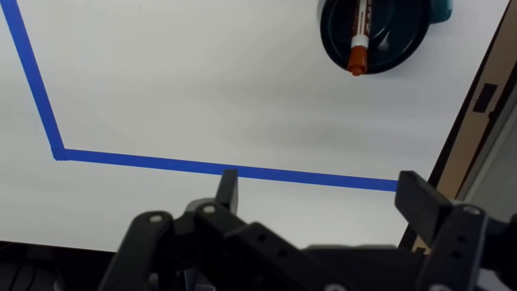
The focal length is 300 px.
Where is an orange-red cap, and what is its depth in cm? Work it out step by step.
Pixel: (358, 65)
Opposite edges: (357, 45), (357, 75)
Apparent size = 75 - 45 = 30 px
True size ~ 3.1 cm
Depth = focal length * true size / apparent size = 300 * 3.1 / 30 = 31.0 cm
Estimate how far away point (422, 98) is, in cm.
40.9
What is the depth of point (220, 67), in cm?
41.0
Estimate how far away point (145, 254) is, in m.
0.090
